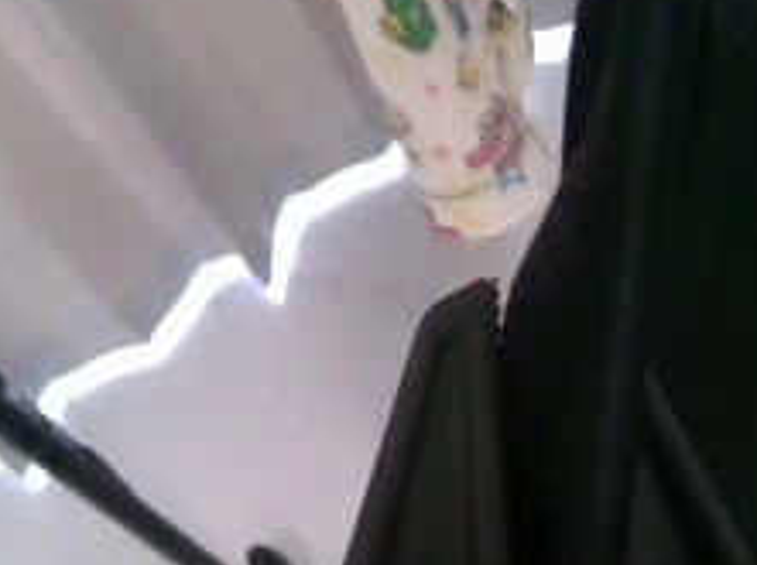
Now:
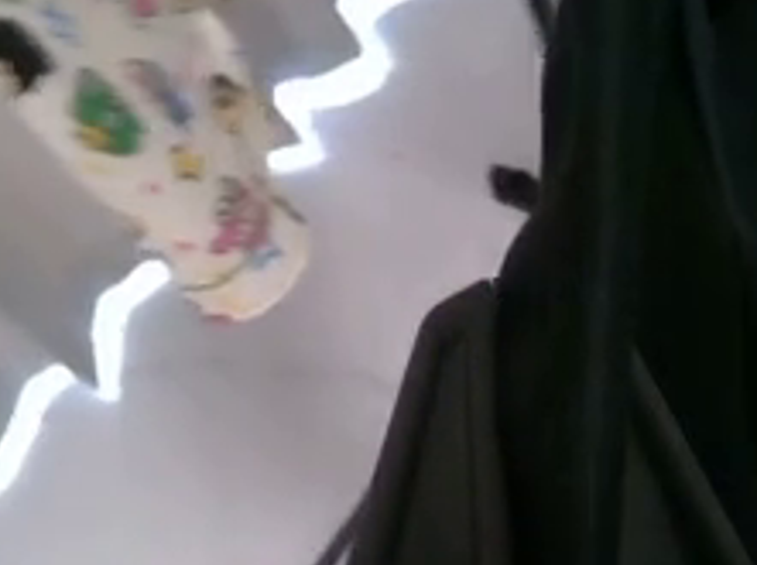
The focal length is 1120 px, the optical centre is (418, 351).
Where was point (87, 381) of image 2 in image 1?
[259, 278]
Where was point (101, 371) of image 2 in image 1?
[274, 271]
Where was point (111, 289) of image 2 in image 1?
[297, 195]
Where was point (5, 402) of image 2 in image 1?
[177, 281]
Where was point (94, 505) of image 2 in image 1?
[244, 395]
